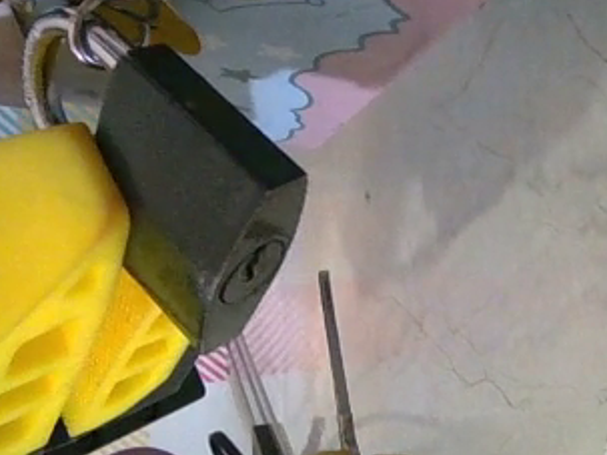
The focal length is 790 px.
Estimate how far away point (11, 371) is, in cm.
11.1
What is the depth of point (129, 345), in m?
0.126
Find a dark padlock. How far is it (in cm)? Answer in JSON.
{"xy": [213, 193], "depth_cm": 9.3}
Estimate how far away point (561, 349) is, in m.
0.140
